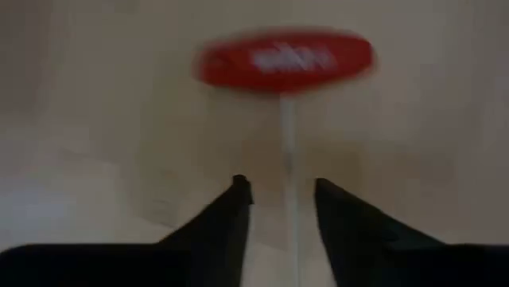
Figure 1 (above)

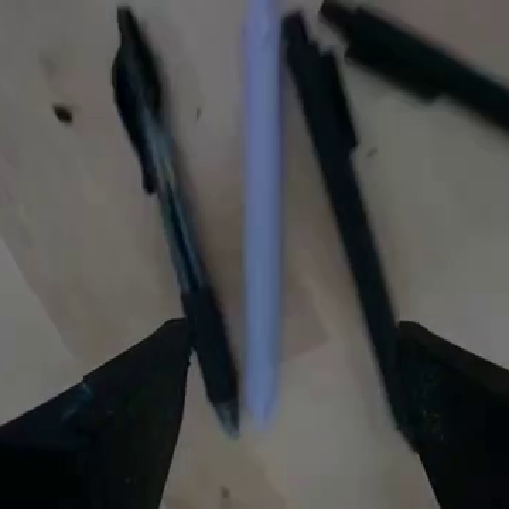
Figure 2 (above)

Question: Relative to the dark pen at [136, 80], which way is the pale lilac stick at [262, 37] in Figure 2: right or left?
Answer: right

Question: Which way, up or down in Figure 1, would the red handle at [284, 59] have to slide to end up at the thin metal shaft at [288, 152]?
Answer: down

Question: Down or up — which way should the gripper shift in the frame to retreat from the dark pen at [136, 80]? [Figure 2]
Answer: down

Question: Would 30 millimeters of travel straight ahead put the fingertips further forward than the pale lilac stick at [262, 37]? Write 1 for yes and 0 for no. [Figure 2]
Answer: 0

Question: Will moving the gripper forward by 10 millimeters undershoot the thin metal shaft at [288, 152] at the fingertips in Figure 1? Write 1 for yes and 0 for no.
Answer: 1

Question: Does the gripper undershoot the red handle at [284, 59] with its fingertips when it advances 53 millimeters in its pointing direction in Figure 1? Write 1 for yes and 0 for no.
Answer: 0

